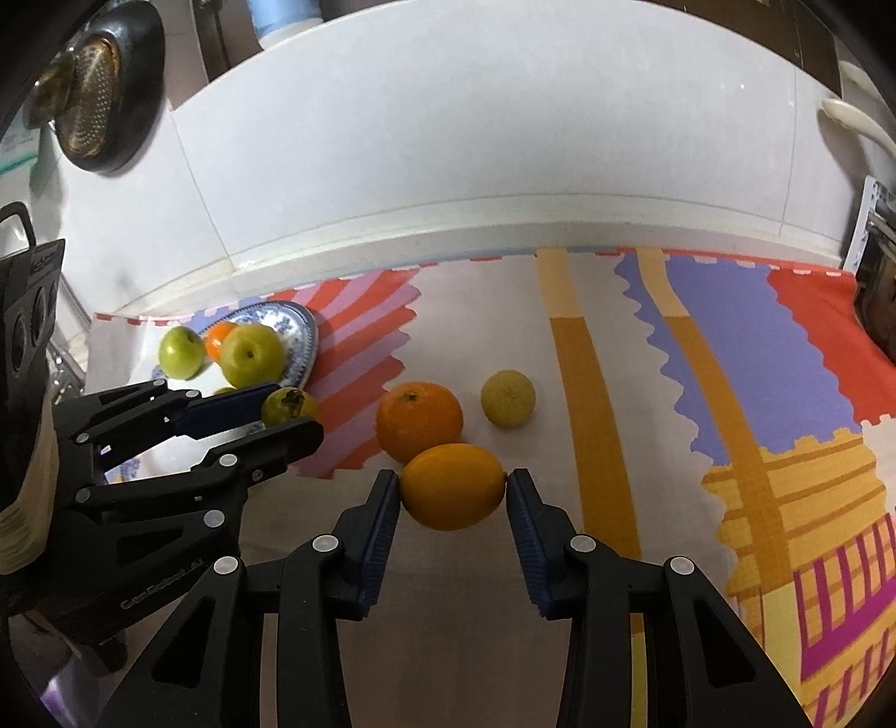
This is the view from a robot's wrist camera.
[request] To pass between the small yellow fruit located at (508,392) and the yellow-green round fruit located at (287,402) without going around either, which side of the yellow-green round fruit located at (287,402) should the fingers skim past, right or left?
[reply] right
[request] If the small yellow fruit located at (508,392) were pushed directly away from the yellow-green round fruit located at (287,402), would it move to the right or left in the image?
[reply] right
